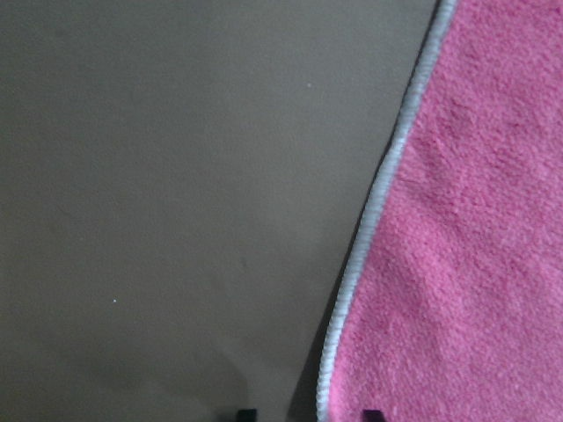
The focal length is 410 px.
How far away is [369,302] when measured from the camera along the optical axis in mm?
162

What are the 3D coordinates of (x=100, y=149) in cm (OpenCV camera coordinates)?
(-6.9, -2.4, 15.6)

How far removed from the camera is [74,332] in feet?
0.522

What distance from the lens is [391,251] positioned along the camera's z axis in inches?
6.31

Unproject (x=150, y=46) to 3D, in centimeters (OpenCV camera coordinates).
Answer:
(-4.9, -6.3, 15.4)

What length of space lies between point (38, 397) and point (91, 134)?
10.6 cm

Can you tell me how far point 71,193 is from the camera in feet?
0.512

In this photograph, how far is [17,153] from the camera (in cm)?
15.5

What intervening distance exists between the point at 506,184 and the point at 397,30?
0.073 metres

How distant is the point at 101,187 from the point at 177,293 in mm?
50

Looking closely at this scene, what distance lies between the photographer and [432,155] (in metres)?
0.159

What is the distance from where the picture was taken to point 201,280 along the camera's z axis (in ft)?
0.525

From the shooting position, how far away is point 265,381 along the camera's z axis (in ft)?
0.535

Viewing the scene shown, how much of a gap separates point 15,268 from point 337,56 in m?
0.148

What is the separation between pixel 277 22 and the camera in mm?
155

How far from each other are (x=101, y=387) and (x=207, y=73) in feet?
0.424

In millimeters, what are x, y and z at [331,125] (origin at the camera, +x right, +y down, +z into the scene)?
(19, -34, 158)
